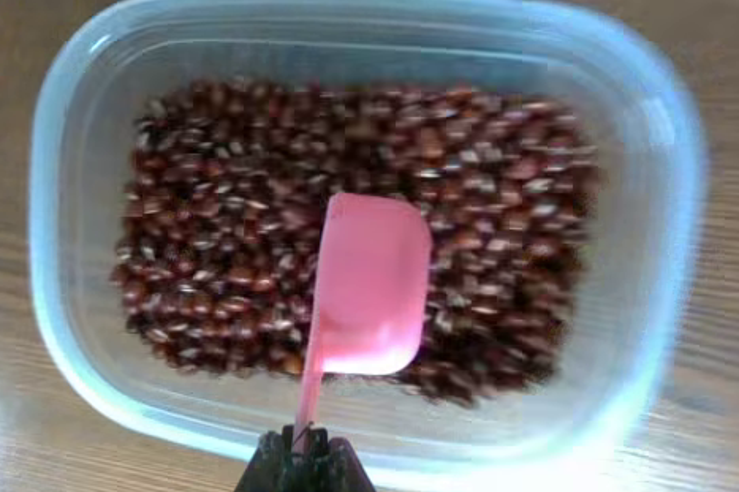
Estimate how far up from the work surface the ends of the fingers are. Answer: about 4.3 inches
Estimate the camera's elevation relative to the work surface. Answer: about 7.8 inches
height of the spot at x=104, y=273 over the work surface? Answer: about 2.3 inches
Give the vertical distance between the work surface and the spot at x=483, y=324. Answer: about 1.6 inches
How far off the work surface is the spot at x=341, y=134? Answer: about 1.7 inches
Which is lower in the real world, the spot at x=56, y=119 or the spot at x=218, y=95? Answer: the spot at x=218, y=95
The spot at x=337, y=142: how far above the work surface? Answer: about 1.8 inches
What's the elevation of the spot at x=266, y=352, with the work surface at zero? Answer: about 1.9 inches
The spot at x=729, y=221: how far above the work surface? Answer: about 0.0 inches
